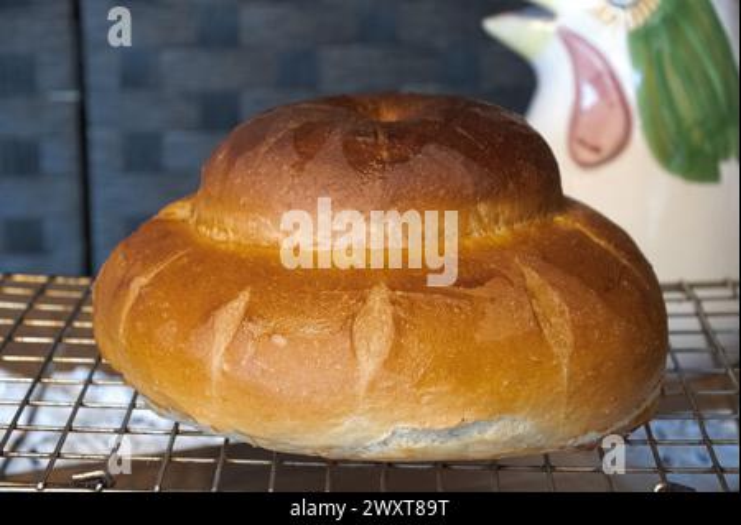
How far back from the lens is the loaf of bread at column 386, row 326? 56.7 centimetres
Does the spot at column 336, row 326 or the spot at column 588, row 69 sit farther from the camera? the spot at column 588, row 69
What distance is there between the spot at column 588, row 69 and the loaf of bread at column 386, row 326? 23.8 centimetres
